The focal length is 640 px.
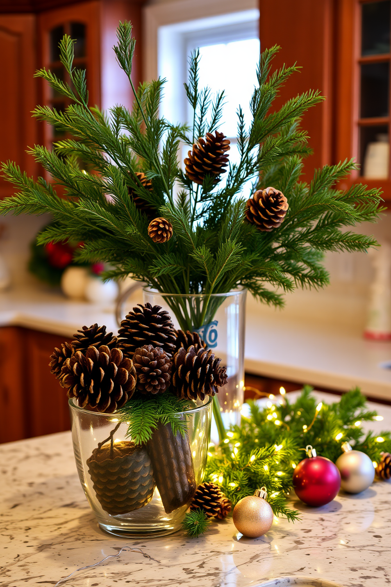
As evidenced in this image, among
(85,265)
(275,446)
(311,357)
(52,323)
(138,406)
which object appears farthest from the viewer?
(85,265)

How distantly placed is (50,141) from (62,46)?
252 cm

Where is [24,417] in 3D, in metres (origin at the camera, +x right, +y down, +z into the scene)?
(-0.78, 0.57, 2.93)

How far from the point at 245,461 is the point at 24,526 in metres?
0.28

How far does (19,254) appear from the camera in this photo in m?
3.72

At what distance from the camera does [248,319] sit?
8.86 feet

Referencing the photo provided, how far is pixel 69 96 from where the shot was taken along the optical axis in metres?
0.77

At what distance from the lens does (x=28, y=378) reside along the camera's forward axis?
2884 millimetres

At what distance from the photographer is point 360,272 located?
2.47 meters

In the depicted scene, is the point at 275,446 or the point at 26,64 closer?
the point at 275,446

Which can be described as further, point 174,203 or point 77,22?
point 77,22

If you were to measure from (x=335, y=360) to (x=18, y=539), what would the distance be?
53.1 inches

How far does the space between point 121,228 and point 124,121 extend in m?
0.14

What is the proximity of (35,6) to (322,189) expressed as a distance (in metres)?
2.84

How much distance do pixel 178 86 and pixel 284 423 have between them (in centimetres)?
249

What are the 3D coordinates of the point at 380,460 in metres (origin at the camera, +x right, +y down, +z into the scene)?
(0.26, 0.23, 0.89)

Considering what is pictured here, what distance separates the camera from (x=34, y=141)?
10.7ft

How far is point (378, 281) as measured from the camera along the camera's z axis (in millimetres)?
2270

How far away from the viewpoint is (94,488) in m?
0.69

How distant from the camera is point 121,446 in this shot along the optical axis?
26.2 inches

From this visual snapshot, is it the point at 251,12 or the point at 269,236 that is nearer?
the point at 269,236

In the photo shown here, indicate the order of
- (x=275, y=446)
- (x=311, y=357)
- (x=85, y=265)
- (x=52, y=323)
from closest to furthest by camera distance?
(x=275, y=446)
(x=311, y=357)
(x=52, y=323)
(x=85, y=265)

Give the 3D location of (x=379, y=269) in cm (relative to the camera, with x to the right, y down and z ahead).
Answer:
(66, -8, 227)
